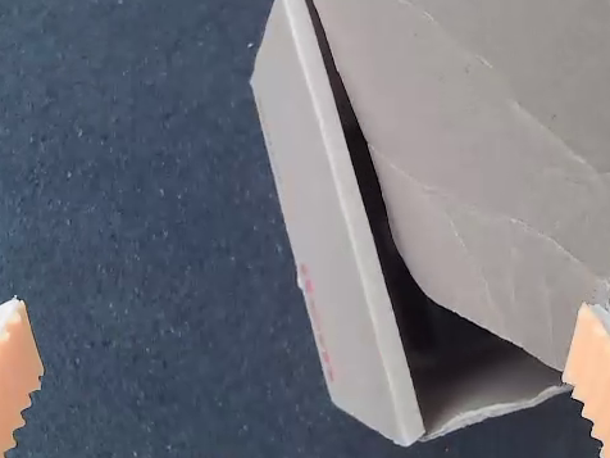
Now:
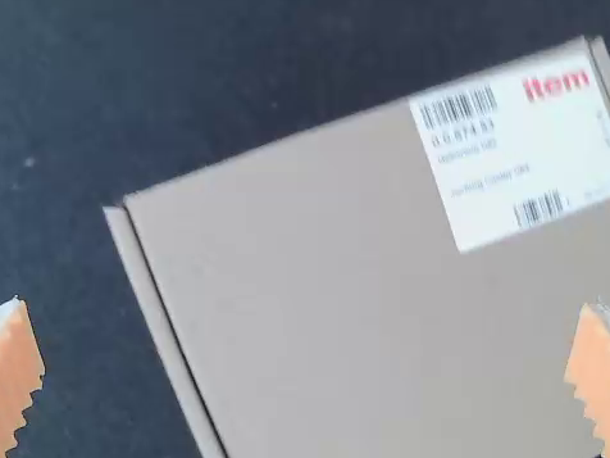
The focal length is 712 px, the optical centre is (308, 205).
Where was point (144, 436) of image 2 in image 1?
[211, 307]
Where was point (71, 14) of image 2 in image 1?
out of view
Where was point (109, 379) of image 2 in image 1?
[185, 232]
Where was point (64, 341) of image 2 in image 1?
[141, 181]
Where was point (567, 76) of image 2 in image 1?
out of view
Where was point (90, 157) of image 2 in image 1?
out of view
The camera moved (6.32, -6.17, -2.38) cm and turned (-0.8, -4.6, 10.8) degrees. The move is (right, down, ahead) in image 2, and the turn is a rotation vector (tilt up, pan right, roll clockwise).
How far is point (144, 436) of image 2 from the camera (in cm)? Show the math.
Same point in image 1: (211, 307)
Lens distortion: too large to triangulate
Depth by eye ≈ 28.4 cm
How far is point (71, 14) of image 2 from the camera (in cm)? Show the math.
Same point in image 1: out of view, so can't triangulate
Depth by eye ≈ 29.6 cm
